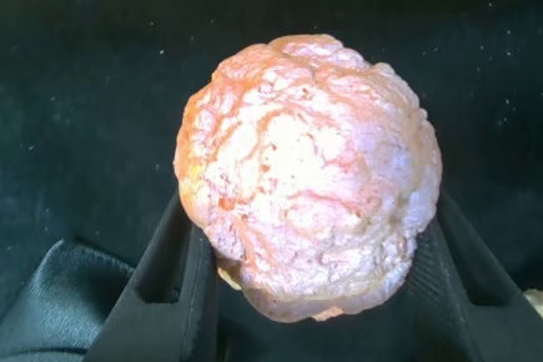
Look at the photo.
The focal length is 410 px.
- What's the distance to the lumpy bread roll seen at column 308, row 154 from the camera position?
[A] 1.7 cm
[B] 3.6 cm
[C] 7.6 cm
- C
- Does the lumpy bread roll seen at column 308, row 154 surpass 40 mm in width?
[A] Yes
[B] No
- A
